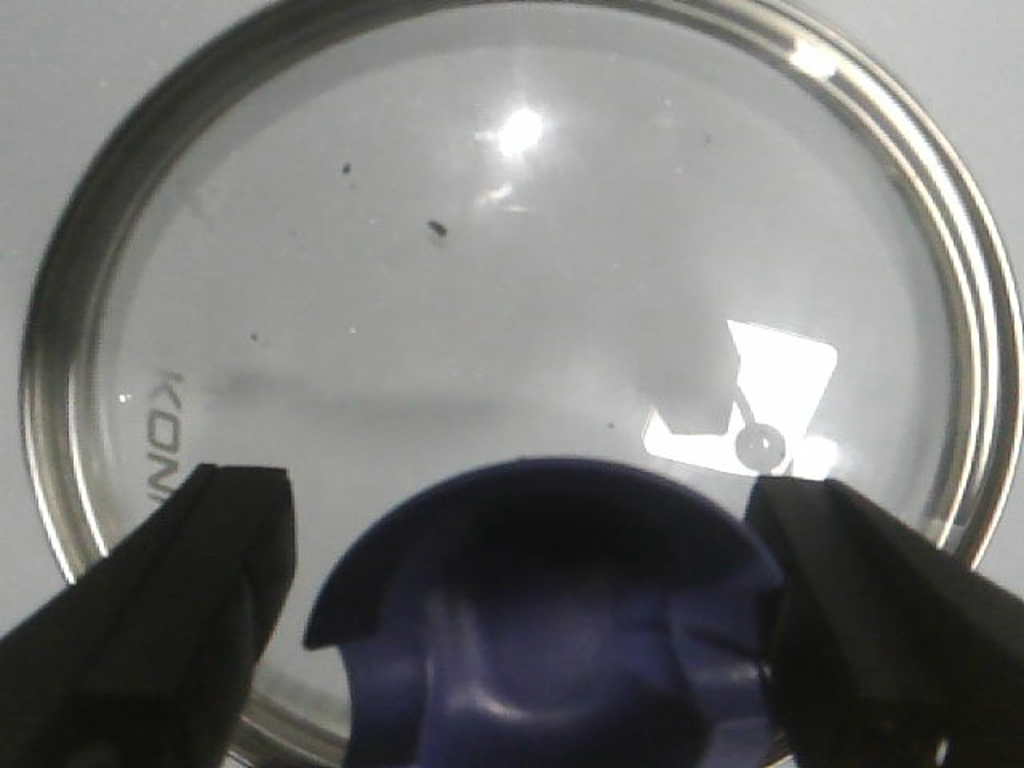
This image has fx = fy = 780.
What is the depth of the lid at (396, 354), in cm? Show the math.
True size: about 17.6 cm
Edges: (33, 471), (965, 171)
Size in pixels = sqrt((965 - 33)^2 + (471 - 171)^2) = 979 px
Depth = focal length * true size / size in pixels = 780 * 17.6 / 979 = 14.0 cm
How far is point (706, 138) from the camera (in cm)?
13.3
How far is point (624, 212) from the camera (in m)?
0.14
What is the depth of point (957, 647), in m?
0.07
